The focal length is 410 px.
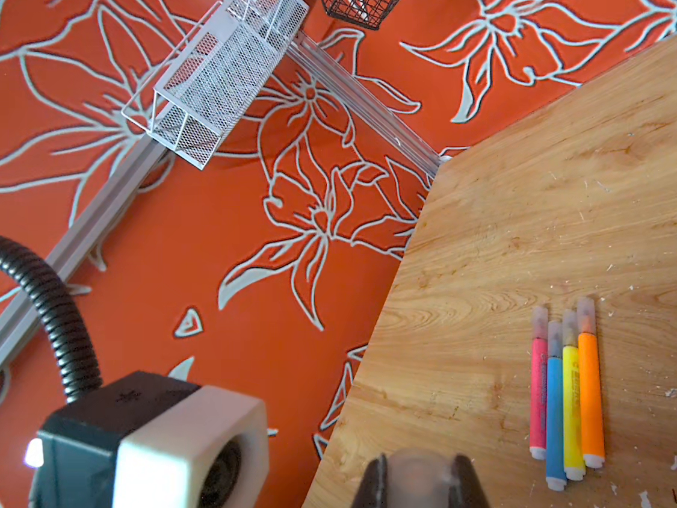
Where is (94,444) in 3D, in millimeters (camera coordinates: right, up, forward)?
(-57, -43, 112)

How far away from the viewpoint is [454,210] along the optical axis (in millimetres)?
667

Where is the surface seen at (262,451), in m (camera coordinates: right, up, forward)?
(-0.021, -0.055, 0.128)

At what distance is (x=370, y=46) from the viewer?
27.86 inches

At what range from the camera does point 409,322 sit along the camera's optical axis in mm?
610

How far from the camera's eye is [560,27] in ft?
1.65

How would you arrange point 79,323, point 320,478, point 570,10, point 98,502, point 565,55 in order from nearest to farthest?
point 98,502 → point 79,323 → point 570,10 → point 565,55 → point 320,478

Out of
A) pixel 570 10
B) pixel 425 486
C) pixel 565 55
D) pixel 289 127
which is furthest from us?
pixel 289 127

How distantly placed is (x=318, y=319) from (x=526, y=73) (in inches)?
20.20

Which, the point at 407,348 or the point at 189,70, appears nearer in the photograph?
the point at 189,70

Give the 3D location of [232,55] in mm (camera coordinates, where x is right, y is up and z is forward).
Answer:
(-136, 252, 585)

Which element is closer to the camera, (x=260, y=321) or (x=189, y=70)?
(x=189, y=70)

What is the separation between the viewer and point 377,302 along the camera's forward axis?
2.540 ft

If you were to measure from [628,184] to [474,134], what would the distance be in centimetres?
40.7

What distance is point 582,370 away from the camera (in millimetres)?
301

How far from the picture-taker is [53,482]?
4.67 inches

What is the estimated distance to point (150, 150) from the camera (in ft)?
2.12

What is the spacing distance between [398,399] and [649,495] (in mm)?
331

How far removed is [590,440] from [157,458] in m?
0.29

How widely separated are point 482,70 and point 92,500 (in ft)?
2.23

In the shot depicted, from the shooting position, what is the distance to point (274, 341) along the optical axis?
68.9cm

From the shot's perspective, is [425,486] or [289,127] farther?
[289,127]

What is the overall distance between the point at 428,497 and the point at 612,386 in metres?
0.29
